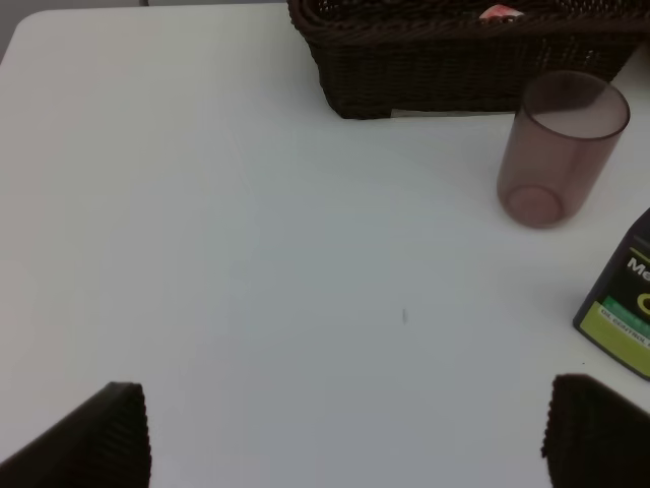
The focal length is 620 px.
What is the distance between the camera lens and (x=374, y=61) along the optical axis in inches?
19.81

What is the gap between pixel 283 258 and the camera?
0.462 m

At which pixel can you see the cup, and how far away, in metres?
(562, 146), 0.409 metres

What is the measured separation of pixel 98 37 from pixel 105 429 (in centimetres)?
64.4

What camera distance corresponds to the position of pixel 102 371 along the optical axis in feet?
1.321

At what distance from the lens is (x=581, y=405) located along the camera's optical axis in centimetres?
10.3

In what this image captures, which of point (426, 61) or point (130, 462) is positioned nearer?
point (130, 462)

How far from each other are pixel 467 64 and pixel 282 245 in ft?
0.695

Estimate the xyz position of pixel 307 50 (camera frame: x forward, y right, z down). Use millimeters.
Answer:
(638, -18, -193)

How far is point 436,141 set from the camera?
546mm

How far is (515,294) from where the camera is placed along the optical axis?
0.440m

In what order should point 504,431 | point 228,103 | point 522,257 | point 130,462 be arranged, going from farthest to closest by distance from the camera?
point 228,103, point 522,257, point 504,431, point 130,462

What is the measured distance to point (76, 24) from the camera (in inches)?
26.45

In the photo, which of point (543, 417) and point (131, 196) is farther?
point (131, 196)

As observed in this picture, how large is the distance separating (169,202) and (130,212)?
3.1cm

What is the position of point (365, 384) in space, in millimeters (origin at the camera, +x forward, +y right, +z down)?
(395, 26, 93)

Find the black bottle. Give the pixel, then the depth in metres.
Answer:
(623,306), 0.372 metres

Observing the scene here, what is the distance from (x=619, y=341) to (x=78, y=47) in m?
0.570

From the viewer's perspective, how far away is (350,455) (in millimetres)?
365
